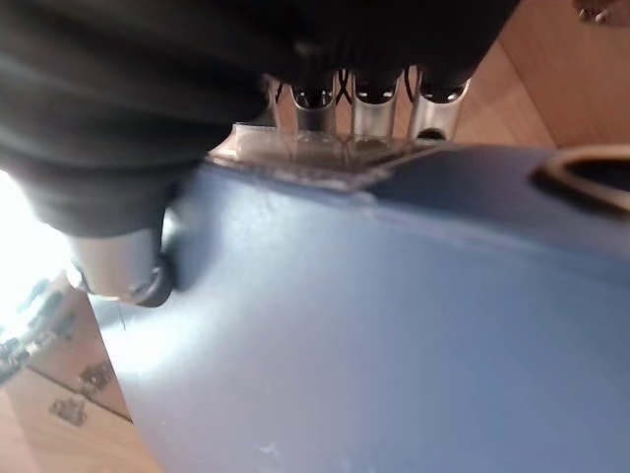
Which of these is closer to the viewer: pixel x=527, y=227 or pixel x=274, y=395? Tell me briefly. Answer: That would be pixel x=527, y=227.
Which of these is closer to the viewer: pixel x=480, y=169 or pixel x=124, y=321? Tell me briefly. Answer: That would be pixel x=480, y=169.
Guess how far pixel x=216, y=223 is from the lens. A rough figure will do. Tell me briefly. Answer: 8 cm or so.
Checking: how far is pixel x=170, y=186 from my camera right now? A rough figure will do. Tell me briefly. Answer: Roughly 9 cm from the viewpoint.
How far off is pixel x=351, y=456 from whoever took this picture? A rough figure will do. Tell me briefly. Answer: 8 cm.
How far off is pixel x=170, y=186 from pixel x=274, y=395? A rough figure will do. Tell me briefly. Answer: Best guess: 7 cm.
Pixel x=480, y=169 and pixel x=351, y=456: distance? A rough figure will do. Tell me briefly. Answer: roughly 8 cm
